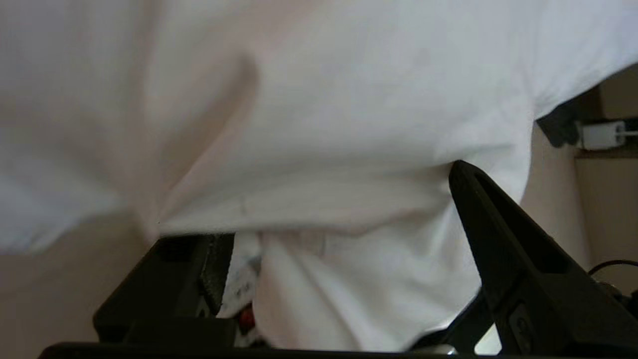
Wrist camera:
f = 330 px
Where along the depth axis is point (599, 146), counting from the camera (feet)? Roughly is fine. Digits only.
4

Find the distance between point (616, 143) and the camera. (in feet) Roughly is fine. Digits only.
4

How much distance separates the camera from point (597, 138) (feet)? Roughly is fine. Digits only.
4

